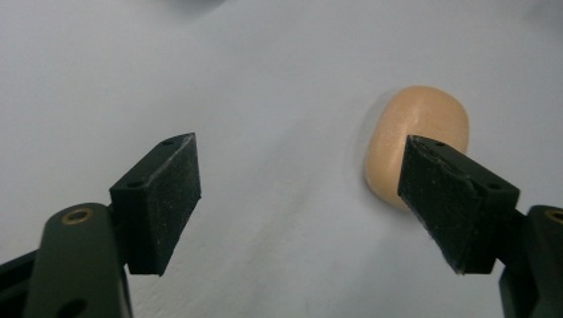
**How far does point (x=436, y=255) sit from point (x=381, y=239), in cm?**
3.4 centimetres.

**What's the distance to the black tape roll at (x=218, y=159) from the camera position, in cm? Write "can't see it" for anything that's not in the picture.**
can't see it

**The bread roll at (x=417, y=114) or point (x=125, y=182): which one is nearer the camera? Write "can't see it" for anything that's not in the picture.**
Point (x=125, y=182).

